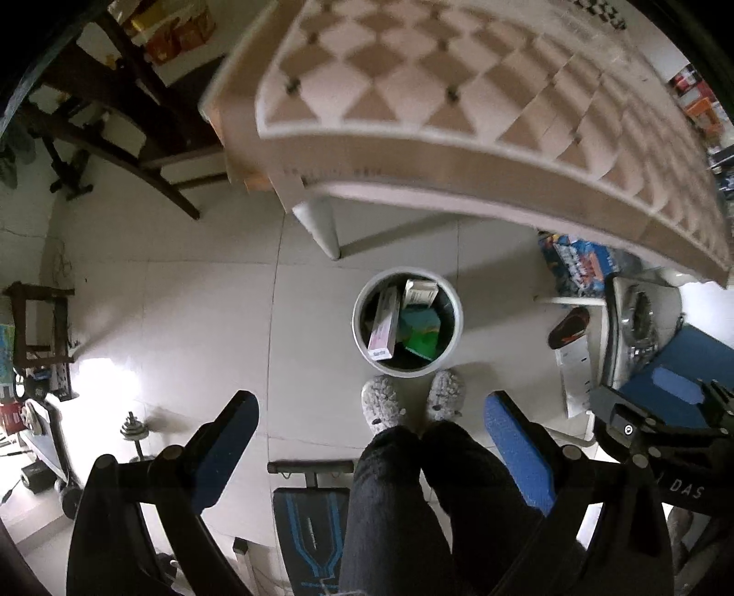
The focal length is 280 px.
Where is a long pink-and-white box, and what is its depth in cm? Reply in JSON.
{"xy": [384, 327], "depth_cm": 58.1}
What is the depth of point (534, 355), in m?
0.869
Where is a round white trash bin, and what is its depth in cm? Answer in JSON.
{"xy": [363, 339], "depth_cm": 59.7}
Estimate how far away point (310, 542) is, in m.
0.695
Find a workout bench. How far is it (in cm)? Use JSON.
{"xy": [312, 523], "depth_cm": 71.2}
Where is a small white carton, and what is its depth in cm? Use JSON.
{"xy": [420, 292], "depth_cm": 61.0}
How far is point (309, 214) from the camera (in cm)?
40.6
